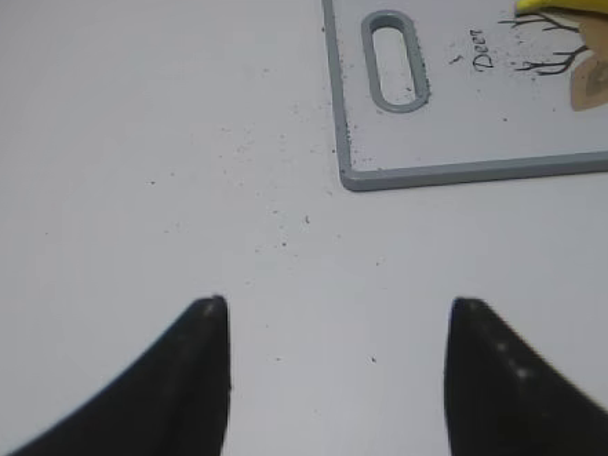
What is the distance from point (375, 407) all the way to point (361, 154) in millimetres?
160

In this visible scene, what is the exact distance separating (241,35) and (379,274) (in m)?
0.237

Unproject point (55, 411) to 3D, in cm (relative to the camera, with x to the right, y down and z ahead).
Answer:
(-12.5, 9.1, 35.7)

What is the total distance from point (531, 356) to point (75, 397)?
0.310 metres

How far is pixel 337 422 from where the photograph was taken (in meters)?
0.342

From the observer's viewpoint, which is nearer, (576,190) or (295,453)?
(295,453)

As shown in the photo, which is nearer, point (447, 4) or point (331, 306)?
point (331, 306)

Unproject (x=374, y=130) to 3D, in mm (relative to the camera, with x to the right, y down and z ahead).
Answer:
(46, -65, 441)

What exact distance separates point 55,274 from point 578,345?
292 millimetres

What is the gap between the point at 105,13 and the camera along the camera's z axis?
1.784 feet

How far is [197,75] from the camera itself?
49.3 cm

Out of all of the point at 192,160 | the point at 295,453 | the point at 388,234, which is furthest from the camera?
the point at 192,160

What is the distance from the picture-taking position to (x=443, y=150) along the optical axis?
42.6 cm

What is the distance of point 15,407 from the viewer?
36.0 cm

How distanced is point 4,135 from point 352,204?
0.813 ft

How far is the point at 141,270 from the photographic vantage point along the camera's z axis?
0.401 metres

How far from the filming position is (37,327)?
1.265 feet

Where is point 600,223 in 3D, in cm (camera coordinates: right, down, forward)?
(17.3, -0.3, 39.4)

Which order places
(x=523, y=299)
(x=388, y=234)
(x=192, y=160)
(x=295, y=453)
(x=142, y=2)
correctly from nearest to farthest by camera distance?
(x=295, y=453)
(x=523, y=299)
(x=388, y=234)
(x=192, y=160)
(x=142, y=2)

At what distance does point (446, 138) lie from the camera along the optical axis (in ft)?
1.417

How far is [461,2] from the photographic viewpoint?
509 millimetres

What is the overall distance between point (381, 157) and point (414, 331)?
0.118 m

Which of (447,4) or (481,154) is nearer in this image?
(481,154)
